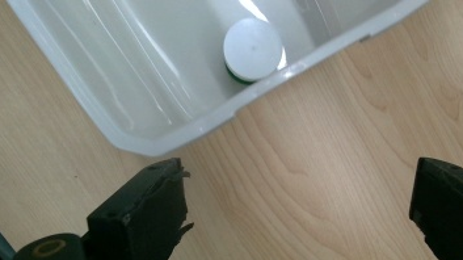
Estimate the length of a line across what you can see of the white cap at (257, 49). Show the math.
Actual size ≈ 3.9 cm
Endpoints: (223, 49), (282, 49)
Size in the image = 282 − 223 = 59 px
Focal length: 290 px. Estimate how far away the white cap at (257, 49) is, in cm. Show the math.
Distance = focal length × actual size / size in the image = 290 × 3.9 / 59 = 19.2 cm
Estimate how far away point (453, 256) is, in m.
0.08
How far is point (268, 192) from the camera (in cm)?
26.4
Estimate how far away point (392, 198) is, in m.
0.28
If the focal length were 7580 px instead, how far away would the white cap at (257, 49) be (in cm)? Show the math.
Distance = focal length × actual size / size in the image = 7580 × 3.9 / 59 = 501.1 cm
